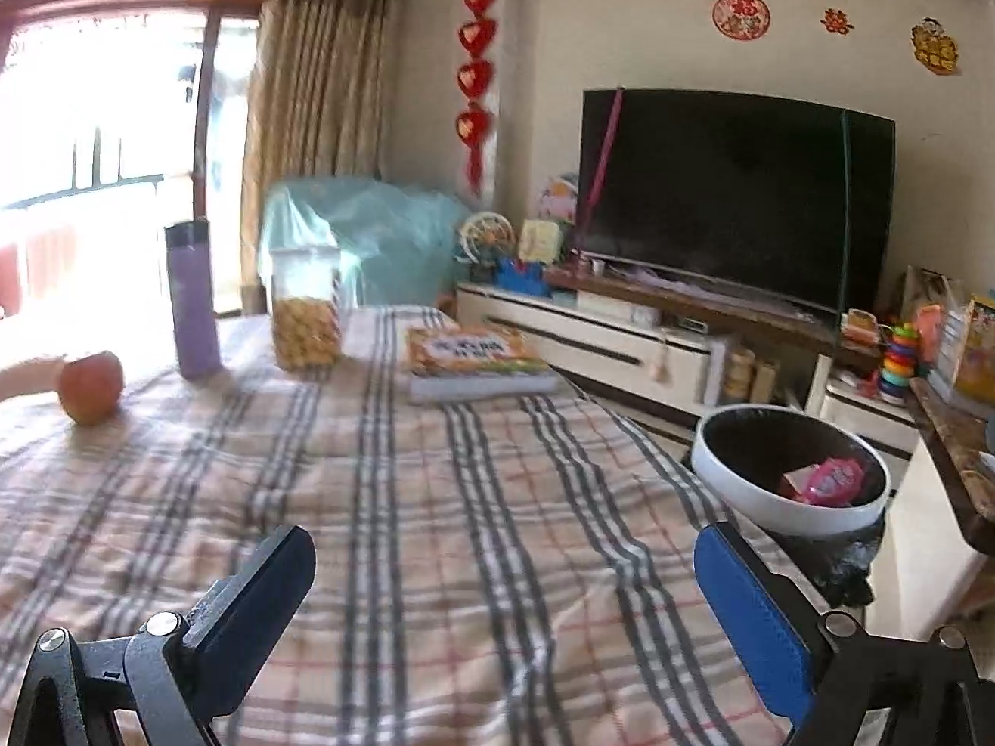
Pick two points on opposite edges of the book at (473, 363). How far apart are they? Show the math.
Actual size ~ 15.6 cm
Edge pixels: (409, 365), (545, 362)
Size in pixels = sqrt((545 - 409)**2 + (365 - 362)**2) = 136 px
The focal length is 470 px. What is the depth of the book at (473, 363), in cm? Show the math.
Depth = focal length * actual size / size in pixels = 470 * 15.6 / 136 = 53.9 cm
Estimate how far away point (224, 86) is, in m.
2.142
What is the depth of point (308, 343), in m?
0.540
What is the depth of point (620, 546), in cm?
29.2
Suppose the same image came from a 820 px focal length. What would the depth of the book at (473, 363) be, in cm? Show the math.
Depth = focal length * actual size / size in pixels = 820 * 15.6 / 136 = 94.1 cm
